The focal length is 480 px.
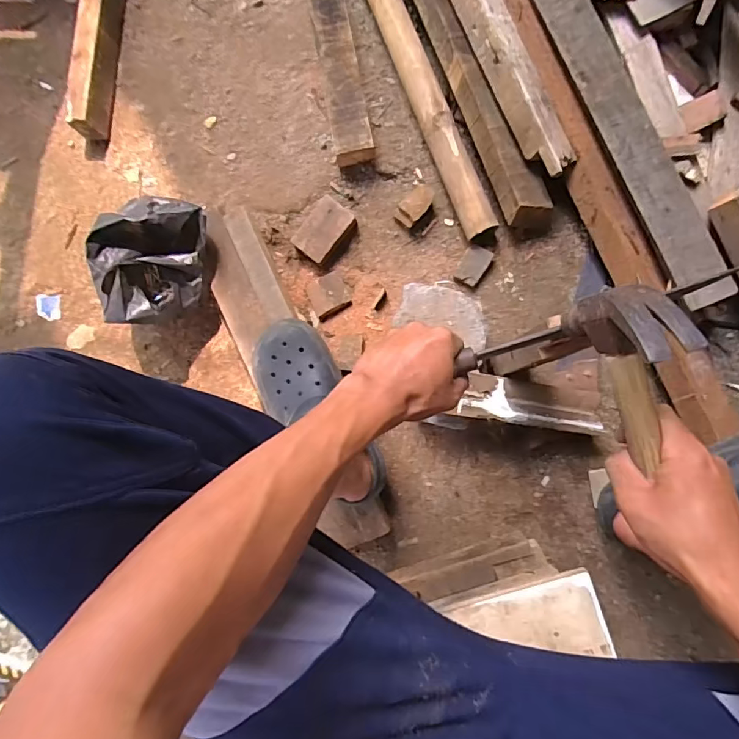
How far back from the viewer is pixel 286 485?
0.932 ft

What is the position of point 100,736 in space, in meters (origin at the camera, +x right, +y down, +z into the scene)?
(-0.099, 0.136, 0.179)

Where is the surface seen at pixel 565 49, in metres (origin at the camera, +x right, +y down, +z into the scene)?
(0.281, -0.458, 0.694)

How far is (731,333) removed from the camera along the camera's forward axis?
2.374ft

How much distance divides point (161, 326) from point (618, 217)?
0.724 metres

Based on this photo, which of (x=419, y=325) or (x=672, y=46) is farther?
(x=672, y=46)

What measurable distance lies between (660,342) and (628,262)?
0.431m

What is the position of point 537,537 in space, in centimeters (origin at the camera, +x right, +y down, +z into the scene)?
(25.7, 25.7, 74.0)

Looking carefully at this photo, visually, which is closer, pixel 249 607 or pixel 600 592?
pixel 249 607

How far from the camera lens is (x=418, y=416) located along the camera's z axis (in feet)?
1.328

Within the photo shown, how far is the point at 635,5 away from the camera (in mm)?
688

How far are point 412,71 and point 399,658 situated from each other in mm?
756

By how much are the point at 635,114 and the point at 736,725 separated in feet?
2.264

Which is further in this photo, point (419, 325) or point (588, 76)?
point (588, 76)

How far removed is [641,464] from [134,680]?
343 mm

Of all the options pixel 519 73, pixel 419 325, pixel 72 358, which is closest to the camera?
pixel 72 358

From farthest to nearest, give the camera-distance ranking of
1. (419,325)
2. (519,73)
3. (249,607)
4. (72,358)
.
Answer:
1. (519,73)
2. (419,325)
3. (72,358)
4. (249,607)

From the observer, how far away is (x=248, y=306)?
74.4 centimetres

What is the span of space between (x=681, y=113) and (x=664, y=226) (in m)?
0.181

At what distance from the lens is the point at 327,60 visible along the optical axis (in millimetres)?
762

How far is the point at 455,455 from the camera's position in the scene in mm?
761

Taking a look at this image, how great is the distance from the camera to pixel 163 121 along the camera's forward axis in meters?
0.814

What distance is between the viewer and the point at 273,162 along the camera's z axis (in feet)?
2.620
